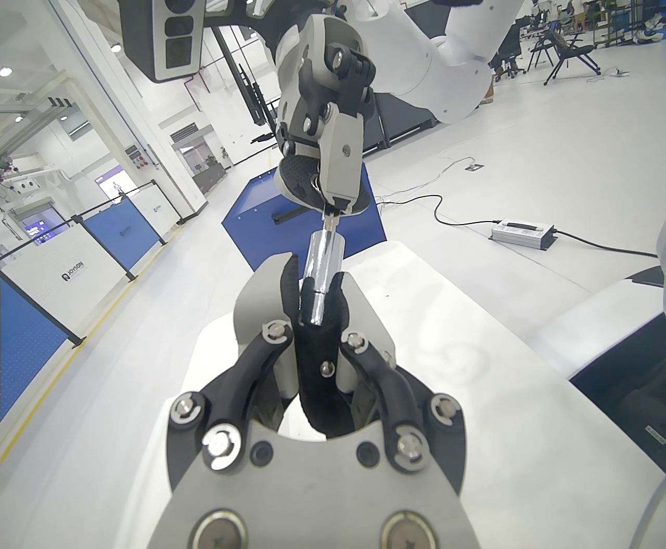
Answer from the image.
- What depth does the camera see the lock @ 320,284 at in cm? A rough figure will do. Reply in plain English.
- Roughly 12cm from the viewpoint.
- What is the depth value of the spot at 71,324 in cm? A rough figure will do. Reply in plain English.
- The spot at 71,324 sits about 266cm away.
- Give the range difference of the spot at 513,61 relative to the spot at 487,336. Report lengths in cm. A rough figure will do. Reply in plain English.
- Looks like 389cm.
